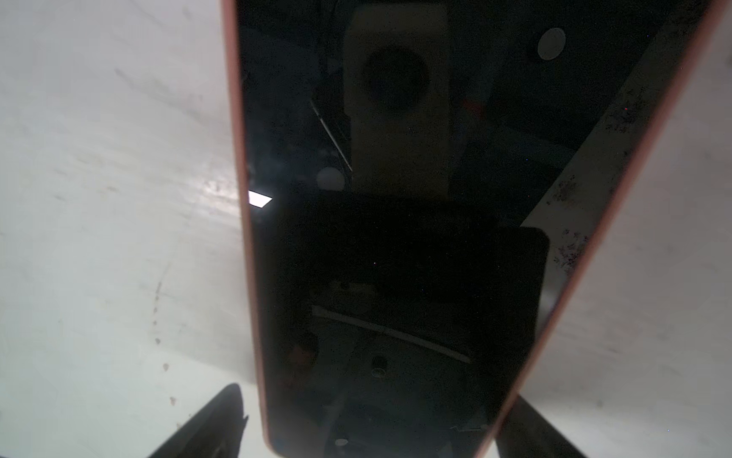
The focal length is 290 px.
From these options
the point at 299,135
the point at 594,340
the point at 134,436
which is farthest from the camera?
the point at 134,436

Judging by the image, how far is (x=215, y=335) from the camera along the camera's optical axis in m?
0.090

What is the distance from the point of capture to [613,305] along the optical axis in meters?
0.076

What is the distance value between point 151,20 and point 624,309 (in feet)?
0.414

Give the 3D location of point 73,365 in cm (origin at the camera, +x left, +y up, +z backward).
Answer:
(10.7, -4.7, -10.1)

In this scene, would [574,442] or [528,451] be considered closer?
[528,451]

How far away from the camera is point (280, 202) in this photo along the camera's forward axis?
0.217 ft

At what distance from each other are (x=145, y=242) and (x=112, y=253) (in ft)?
0.039

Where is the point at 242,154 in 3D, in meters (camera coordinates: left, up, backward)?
(0.028, 0.015, -0.064)

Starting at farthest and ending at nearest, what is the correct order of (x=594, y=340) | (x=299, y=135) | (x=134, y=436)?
(x=134, y=436)
(x=594, y=340)
(x=299, y=135)

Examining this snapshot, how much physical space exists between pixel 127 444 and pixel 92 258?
0.093 metres

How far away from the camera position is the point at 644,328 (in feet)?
0.257

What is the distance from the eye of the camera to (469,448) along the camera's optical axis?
0.296ft

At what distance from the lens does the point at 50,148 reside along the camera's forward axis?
68 millimetres

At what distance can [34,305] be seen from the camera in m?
0.090

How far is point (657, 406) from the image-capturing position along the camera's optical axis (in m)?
0.090

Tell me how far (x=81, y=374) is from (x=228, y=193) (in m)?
0.099

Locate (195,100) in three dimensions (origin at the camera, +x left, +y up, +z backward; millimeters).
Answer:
(37, 26, -62)

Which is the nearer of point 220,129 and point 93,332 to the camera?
point 220,129

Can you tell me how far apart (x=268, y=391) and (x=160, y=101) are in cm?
7.8

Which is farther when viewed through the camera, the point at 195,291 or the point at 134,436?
the point at 134,436

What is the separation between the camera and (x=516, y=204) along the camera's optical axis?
63 mm
